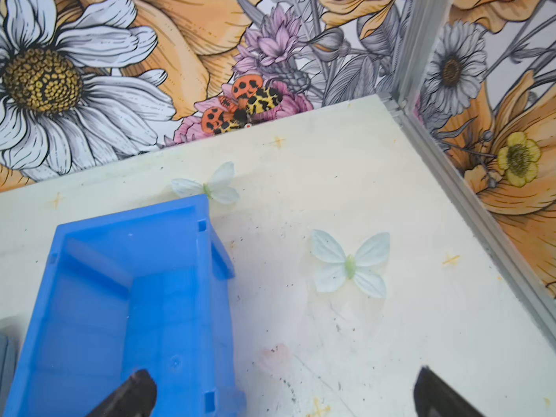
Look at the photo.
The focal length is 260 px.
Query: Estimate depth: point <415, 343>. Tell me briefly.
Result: Around 273 mm.
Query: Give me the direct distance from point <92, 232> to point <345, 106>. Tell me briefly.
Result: Close to 425 mm.
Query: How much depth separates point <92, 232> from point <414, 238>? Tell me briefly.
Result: By about 76 mm.
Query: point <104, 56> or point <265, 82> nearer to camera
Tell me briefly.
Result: Point <104, 56>, by the look of it.
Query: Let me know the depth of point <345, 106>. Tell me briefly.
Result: I'd estimate 490 mm.
